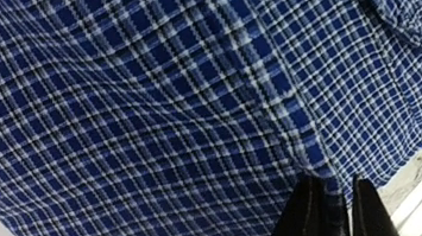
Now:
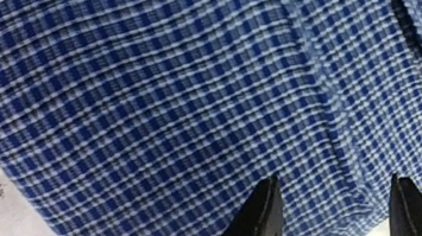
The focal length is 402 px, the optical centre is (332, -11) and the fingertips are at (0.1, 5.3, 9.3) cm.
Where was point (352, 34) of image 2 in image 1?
[297, 2]
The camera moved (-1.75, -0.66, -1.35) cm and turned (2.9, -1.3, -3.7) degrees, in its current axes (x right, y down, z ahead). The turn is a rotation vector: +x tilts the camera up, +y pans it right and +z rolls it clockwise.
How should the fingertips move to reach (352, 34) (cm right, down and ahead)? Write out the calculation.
Match in image 1: (297, 2)
Lens distortion: small
With the camera's turn undone = (297, 2) rotated by (-2.9, 1.3, 3.7) degrees = (305, 20)
Parallax in x = 305 − 352 = -47 px
Pixels from centre = 305 − 332 = -27 px
Depth = (focal length × move right − pixels from centre × move ahead) ÷ parallax = (402 × (-1.75) − (-27) × (-1.35)) ÷ (-47) = (-703.5 − 36.45) ÷ (-47) = -739.95 ÷ (-47) = 15.7 cm
Right of the camera = (x − centre x) × depth ÷ focal length = (352 − 332) × 15.7 ÷ 402 = 0.8 cm
Down from the camera = (y − centre y) × depth ÷ focal length = (34 − (-11)) × 15.7 ÷ 402 = 1.8 cm
From the fingertips = (right, down, depth) − fingertips = (0.8, 1.8, 15.7) − (0.1, 5.3, 9.3) = (0.7, -3.5, 6.4) cm
Would the fingertips close on that exact spot? no
